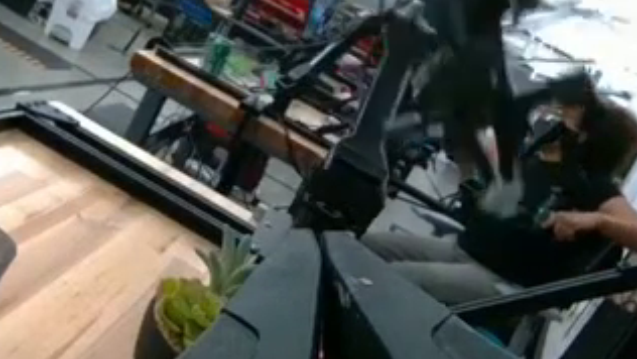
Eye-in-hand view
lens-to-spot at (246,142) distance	178.9 centimetres.
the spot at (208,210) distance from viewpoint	79.3 centimetres.
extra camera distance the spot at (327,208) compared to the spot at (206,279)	10.0 centimetres.
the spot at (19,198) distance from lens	58.3 centimetres.
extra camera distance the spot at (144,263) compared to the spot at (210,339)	53.7 centimetres.
